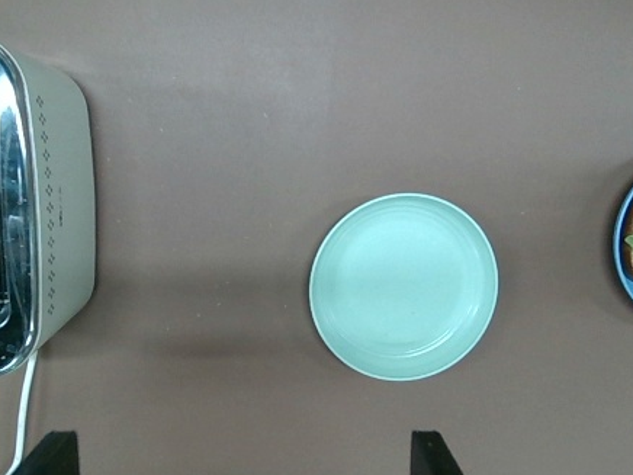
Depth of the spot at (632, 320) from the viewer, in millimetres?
The camera is 652 mm from the spot at (632, 320).
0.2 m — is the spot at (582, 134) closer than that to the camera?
No.
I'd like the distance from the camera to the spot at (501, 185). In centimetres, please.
It's about 61.1 cm away.
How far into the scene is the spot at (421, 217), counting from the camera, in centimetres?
The depth is 59.4 cm.
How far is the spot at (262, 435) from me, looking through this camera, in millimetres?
The spot at (262, 435) sits about 615 mm away.
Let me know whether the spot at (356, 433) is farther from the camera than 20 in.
Yes.
